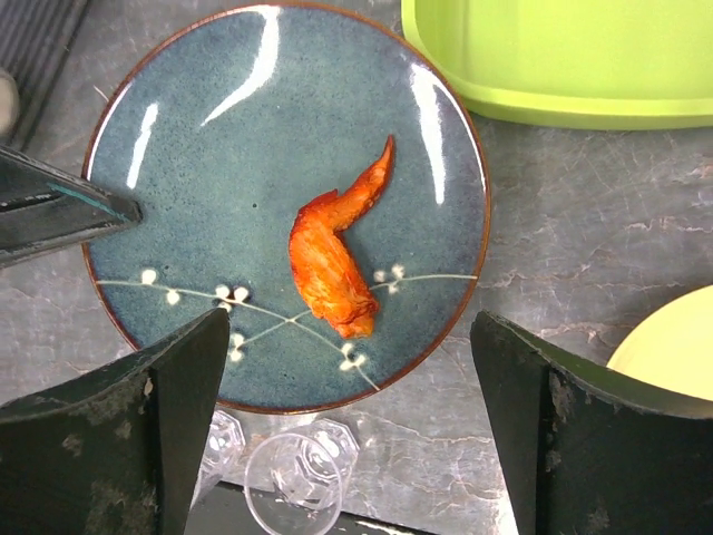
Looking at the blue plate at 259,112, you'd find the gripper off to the right in this shot.
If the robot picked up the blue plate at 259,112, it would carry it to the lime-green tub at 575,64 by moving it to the right in the frame.
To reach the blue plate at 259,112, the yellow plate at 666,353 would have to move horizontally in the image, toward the left.
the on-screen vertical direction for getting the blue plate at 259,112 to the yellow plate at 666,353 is down
